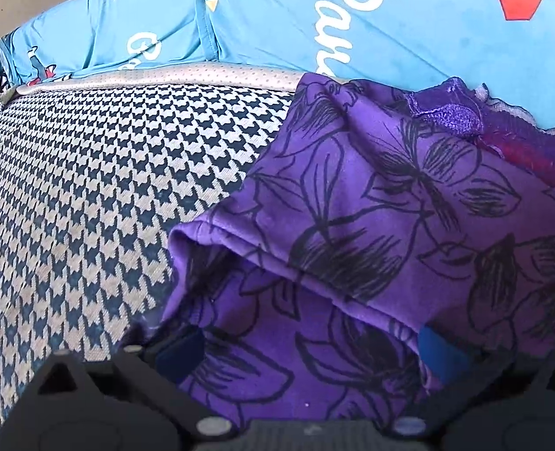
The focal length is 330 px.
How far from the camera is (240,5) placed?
31.9cm

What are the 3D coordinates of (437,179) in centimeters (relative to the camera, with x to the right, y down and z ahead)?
(9.7, -3.0, 18.4)

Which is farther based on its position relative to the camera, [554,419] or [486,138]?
[486,138]

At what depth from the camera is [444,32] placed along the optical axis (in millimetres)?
248

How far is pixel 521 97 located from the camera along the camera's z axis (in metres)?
0.238

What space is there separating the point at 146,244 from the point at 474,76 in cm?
32.2

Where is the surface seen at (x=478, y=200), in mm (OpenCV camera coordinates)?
(119, -17, 170)

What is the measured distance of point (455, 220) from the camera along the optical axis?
16.5 centimetres

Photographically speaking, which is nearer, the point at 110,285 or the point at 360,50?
the point at 110,285

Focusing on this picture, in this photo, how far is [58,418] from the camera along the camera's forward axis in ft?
0.167

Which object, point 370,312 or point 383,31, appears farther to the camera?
point 383,31

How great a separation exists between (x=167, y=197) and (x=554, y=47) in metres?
0.377

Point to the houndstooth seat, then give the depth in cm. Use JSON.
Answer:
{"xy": [83, 190], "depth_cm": 26.2}

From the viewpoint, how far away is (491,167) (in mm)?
171

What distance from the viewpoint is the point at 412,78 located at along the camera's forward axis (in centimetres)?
28.6

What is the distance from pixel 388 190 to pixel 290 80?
0.198m

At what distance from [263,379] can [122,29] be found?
1.700 feet

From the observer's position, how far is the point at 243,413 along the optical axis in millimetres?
130
